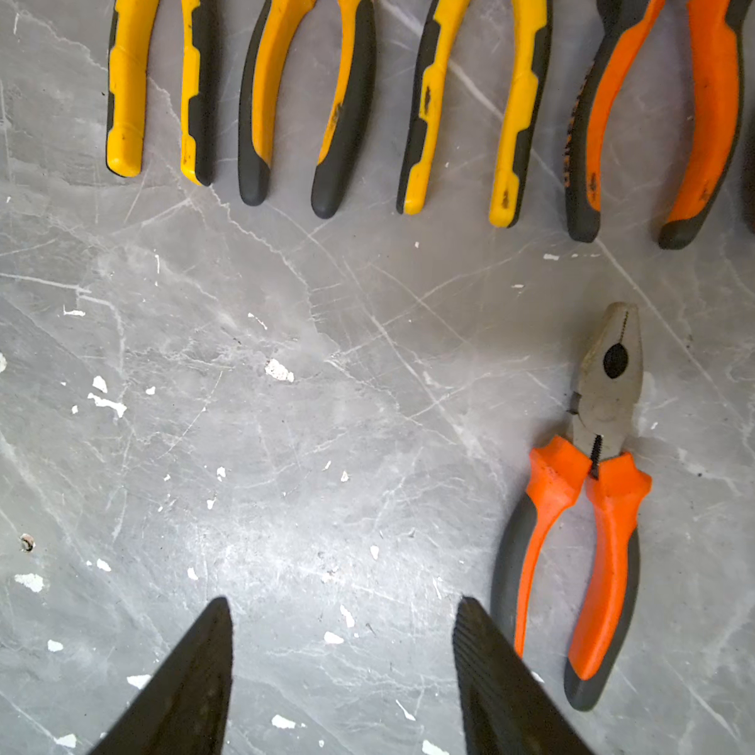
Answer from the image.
left or right to line up w/ the orange-handled pliers at [587, 457]?
right
Should the hand be moved left or right to match up with the yellow-handled pliers at [416, 174]?
right
Is the yellow-handled pliers at [416, 174] higher or lower than the gripper's aim point in the wrist camera, and by what distance in metres?
up 0.080
